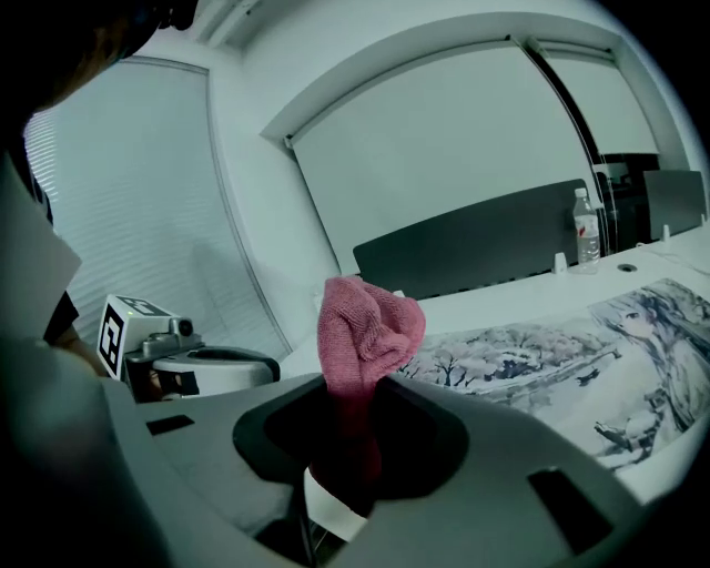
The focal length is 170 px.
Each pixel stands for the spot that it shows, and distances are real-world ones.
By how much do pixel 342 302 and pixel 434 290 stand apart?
0.49m

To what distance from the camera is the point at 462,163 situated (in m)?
0.48

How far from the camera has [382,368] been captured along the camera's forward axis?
0.09 metres

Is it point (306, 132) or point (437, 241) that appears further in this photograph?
point (306, 132)

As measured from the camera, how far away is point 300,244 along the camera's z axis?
2.309 feet

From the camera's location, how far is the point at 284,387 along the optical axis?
0.235 ft

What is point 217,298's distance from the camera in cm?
42.4

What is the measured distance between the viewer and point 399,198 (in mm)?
619

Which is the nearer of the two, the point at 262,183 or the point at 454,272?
the point at 454,272

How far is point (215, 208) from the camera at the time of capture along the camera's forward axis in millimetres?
447

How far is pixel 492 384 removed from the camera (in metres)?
0.18

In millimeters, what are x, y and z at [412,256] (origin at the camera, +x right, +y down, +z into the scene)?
(179, -94, 501)

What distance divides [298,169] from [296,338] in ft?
2.83

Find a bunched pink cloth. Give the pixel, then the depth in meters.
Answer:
(362, 332), 0.092 meters

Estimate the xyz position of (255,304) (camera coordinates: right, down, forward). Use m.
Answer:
(-0.332, 0.059, 0.517)

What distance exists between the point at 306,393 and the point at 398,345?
57 mm

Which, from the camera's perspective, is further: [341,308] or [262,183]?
[262,183]

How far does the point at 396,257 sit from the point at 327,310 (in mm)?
468
